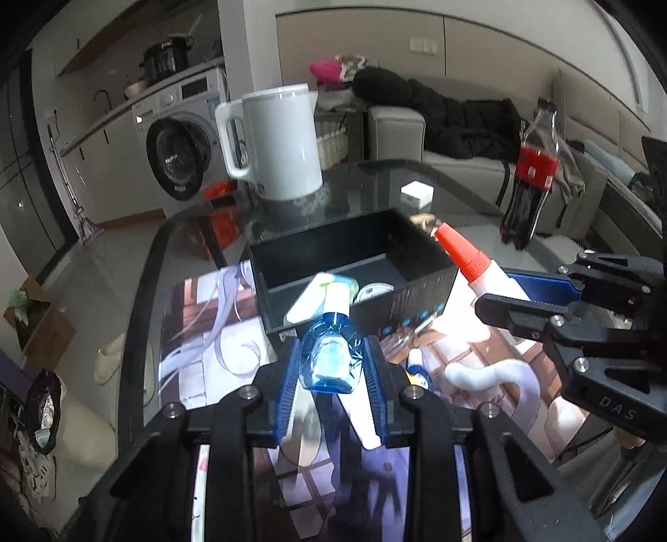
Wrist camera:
Does point 412,289 lie beyond 0.13 m of the camera?
[a] No
[b] Yes
=> [b] Yes
The white washing machine @ 179,142 — depth?
[a] 4.04 m
[b] 0.50 m
[c] 2.01 m
[d] 1.00 m
=> [d] 1.00 m
Which is nearer to us in this shot, point 299,367 or the grey sofa @ 459,167?
[a] point 299,367
[b] the grey sofa @ 459,167
=> [a] point 299,367
Report the depth value at point 426,342.
[a] 0.42 m
[b] 0.24 m
=> [b] 0.24 m
